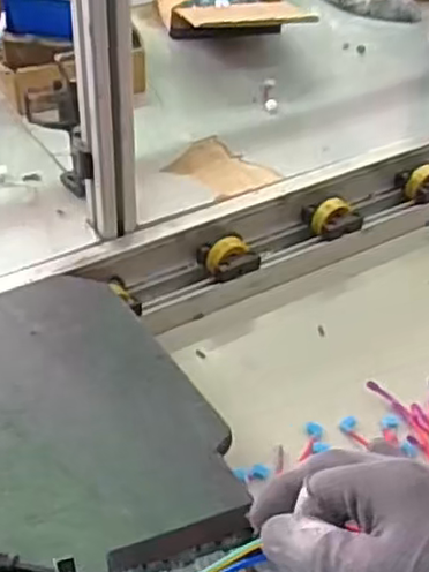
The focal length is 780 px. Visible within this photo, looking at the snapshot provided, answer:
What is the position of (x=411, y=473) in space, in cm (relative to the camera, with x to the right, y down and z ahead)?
(8.4, 8.0, 32.9)

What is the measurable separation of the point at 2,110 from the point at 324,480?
2.539 feet

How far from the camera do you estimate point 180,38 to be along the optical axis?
119.0 cm

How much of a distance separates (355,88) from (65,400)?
681 millimetres

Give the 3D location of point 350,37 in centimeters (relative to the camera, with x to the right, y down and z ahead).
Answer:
(20.4, -36.9, 124.3)

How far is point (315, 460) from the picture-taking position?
0.372 meters

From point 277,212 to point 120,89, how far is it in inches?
10.93

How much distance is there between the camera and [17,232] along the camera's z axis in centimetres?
83.7

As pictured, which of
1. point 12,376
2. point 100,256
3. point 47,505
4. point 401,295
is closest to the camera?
point 47,505

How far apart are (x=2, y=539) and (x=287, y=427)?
310mm

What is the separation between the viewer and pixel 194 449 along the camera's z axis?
62.6cm

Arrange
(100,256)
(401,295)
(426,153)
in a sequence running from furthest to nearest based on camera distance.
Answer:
(426,153)
(401,295)
(100,256)

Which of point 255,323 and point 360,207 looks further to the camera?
point 360,207

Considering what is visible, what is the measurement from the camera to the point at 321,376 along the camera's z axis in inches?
32.16

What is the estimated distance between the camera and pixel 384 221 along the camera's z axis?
96.2 cm

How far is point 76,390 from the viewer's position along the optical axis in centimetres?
66.9

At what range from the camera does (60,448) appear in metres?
0.624

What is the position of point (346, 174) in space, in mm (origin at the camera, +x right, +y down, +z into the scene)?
(160, -132, 978)

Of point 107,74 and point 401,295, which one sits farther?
point 401,295

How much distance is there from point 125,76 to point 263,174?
264 mm

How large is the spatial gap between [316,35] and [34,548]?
92.7 cm

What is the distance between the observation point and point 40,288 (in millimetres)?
761
